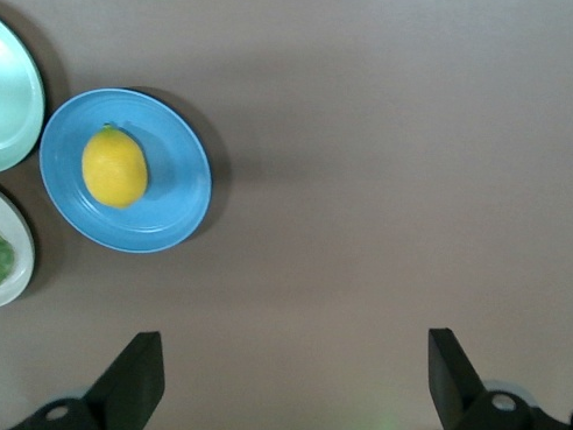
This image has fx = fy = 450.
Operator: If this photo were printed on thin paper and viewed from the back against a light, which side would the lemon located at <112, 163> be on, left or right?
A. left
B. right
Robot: B.
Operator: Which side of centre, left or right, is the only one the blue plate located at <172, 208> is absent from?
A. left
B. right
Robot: B.
